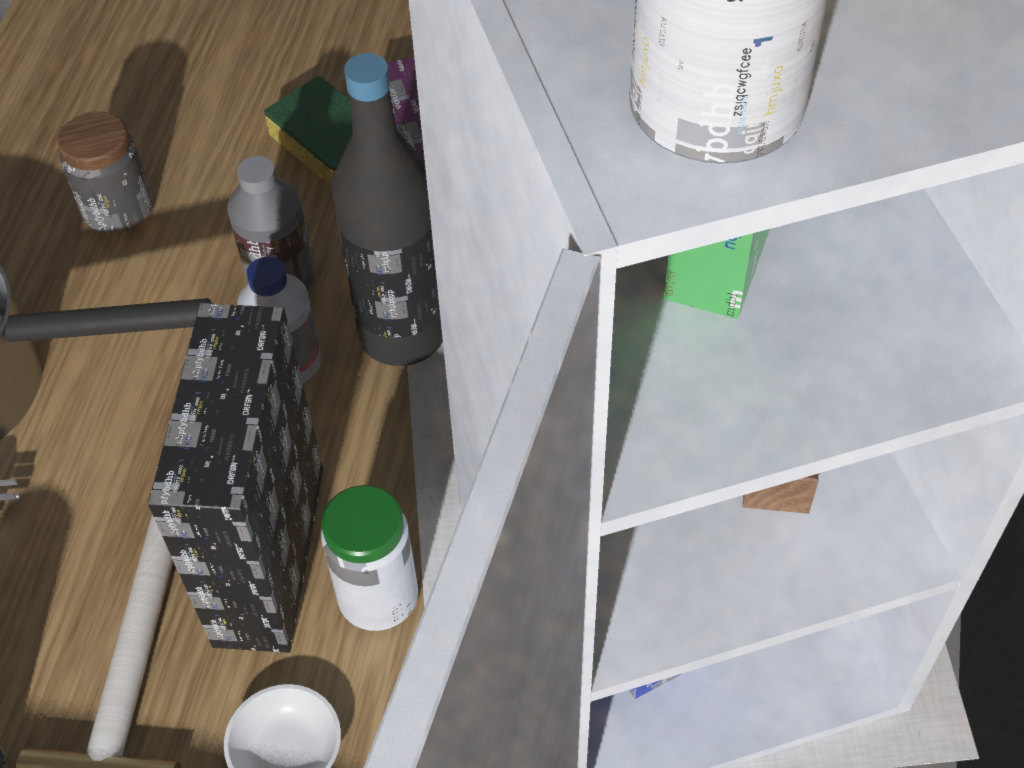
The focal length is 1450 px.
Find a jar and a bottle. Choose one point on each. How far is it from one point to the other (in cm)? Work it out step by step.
Jar: at (104, 171), depth ≈ 125.9 cm
Bottle: at (385, 225), depth ≈ 108.3 cm
Offset across the image ≈ 26.7 cm
Depth offset = 125.9 - 108.3 = 17.6 cm
Distance = √(offset across the image² + depth offset²) = √(26.7² + 17.6²) = 32.0 cm
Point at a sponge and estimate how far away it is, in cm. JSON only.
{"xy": [313, 125], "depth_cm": 135.1}
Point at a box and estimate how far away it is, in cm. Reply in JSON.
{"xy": [240, 477], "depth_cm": 92.1}
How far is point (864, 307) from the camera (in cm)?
74.3
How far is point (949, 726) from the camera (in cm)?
103.9
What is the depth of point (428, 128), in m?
0.789
